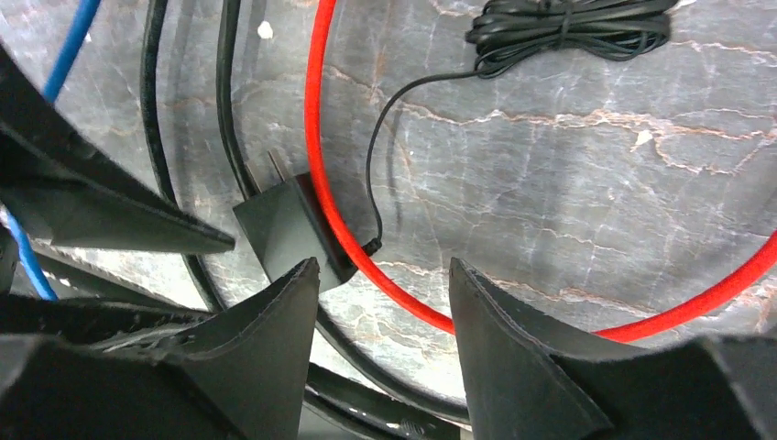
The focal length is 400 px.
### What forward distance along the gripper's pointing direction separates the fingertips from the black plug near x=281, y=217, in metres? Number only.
0.022

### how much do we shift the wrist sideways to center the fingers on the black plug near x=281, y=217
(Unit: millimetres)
42 left

